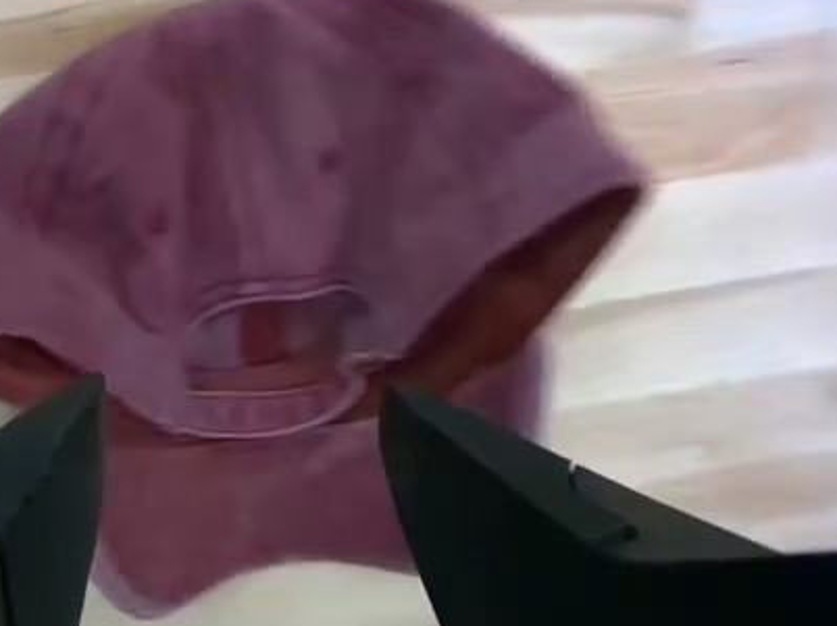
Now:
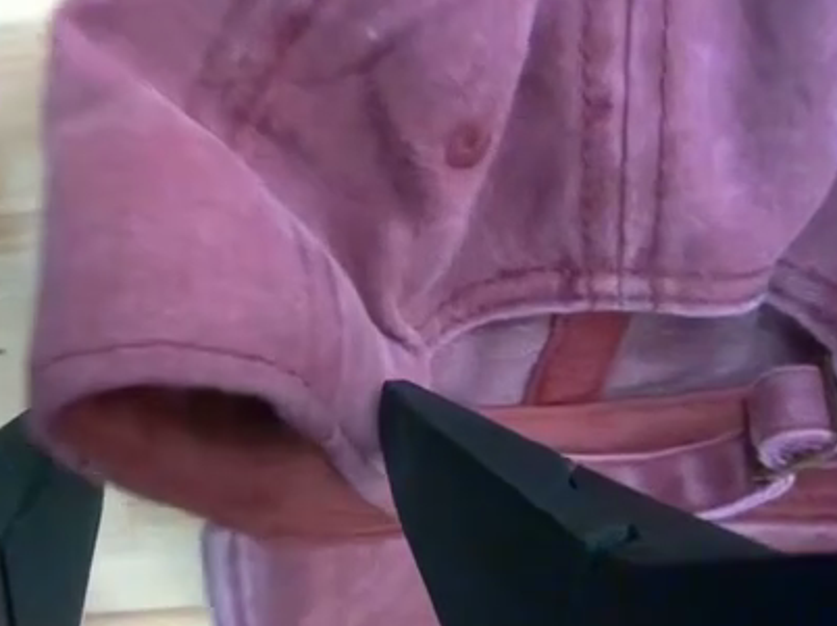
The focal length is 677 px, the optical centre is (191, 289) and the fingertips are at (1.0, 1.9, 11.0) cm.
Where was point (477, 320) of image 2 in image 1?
[200, 317]
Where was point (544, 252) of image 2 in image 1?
[217, 275]
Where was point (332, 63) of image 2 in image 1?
[82, 189]
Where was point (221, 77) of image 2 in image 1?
[35, 199]
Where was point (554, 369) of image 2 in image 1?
[250, 342]
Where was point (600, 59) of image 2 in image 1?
[218, 177]
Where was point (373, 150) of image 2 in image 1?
[114, 229]
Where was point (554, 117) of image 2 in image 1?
[203, 206]
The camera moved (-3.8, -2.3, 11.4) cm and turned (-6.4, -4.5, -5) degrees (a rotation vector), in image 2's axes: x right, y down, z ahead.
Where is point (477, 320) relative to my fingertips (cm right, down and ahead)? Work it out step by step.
Match in image 1: (200, 317)
Lens distortion: small
Corrected for the turn = (200, 317) rotated by (6.4, 4.5, 5) degrees = (254, 244)
Shift in x = 254 - 477 = -223 px
Pixels from centre = 254 - 191 = 63 px
Depth = (focal length * move right - pixels from centre * move ahead) / shift = (677 * (-3.8) - 63 * 11.4) / (-223) = (-2572.6 - 718.2) / (-223) = -3290.8 / (-223) = 14.8 cm
Right of the camera = (x - centre x) * depth / focal length = (477 - 191) * 14.8 / 677 = 6.3 cm
Down from the camera = (y - centre y) * depth / focal length = (320 - 289) * 14.8 / 677 = 0.7 cm
Offset = (right, down, depth) - fingertips = (6.3, 0.7, 14.8) - (1.0, 1.9, 11.0) = (5.3, -1.2, 3.8) cm
Between the fingers? no
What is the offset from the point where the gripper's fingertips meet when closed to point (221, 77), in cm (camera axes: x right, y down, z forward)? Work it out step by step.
Match in image 1: (35, 199)
Lens distortion: small
Corrected for the turn = (35, 199) rotated by (6.4, 4.5, 5) degrees = (99, 111)
Shift in x = 99 - 221 = -122 px
Pixels from centre = 99 - 191 = -92 px
Depth = (focal length * move right - pixels from centre * move ahead) / shift = (677 * (-3.8) - (-92) * 11.4) / (-122) = (-2572.6 - (-1048.8)) / (-122) = -1523.8 / (-122) = 12.5 cm
Right of the camera = (x - centre x) * depth / focal length = (221 - 191) * 12.5 / 677 = 0.6 cm
Down from the camera = (y - centre y) * depth / focal length = (77 - 289) * 12.5 / 677 = -3.9 cm
Offset = (right, down, depth) - fingertips = (0.6, -3.9, 12.5) - (1.0, 1.9, 11.0) = (-0.4, -5.8, 1.5) cm
Between the fingers? no
